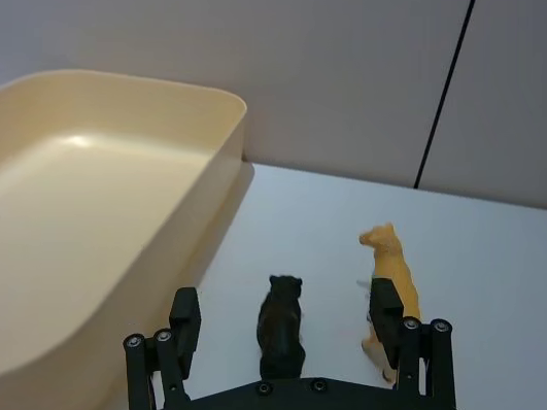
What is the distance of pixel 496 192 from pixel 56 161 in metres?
0.47

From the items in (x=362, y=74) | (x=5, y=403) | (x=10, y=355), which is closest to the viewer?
(x=5, y=403)

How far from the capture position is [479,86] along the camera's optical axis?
365 mm

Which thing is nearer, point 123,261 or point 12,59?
point 123,261

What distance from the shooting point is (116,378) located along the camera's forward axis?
0.804ft

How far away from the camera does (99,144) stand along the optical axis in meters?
0.47

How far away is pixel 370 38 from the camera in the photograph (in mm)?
365

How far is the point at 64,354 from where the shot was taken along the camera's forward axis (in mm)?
190

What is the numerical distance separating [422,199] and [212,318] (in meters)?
0.26

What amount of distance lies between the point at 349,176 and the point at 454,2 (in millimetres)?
193

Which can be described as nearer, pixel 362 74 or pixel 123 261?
pixel 123 261

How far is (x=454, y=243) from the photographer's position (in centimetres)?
37.7

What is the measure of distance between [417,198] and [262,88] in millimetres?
199

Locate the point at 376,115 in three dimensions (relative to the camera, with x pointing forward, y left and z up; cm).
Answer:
(40.7, -10.3, 8.9)

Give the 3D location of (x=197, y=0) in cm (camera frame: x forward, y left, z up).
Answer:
(38.2, 7.2, 19.3)

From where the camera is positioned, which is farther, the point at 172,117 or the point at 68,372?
the point at 172,117

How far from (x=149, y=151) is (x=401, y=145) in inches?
10.94

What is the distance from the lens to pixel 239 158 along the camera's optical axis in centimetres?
40.3

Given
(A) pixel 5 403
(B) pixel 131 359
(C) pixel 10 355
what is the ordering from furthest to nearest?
(C) pixel 10 355 > (A) pixel 5 403 > (B) pixel 131 359

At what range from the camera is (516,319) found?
308 mm

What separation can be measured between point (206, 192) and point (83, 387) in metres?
0.16

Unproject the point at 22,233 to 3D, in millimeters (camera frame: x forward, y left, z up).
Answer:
(355, 221, -25)

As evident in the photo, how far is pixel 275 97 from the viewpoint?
0.42 metres
